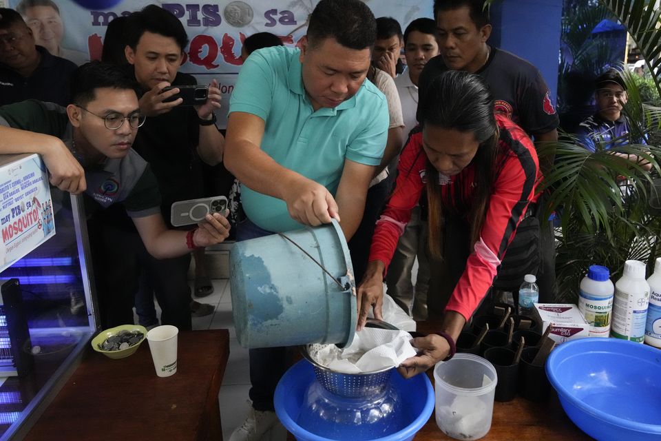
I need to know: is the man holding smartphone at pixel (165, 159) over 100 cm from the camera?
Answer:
yes
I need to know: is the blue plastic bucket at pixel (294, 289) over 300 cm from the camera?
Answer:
no
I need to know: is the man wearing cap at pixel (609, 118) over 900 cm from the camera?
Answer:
no
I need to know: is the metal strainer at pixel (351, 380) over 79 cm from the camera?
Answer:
yes
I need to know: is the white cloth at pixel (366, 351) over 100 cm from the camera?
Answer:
yes
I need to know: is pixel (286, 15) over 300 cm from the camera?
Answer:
yes
